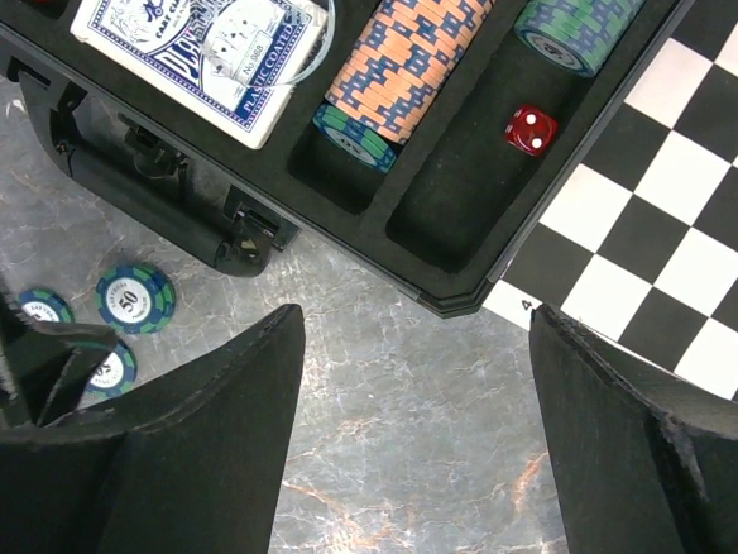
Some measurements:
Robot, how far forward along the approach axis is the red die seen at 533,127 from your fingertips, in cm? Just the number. 11.2
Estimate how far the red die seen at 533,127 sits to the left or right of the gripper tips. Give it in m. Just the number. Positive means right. +0.051
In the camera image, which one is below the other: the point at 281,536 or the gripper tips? the point at 281,536
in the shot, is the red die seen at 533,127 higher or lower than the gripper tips higher
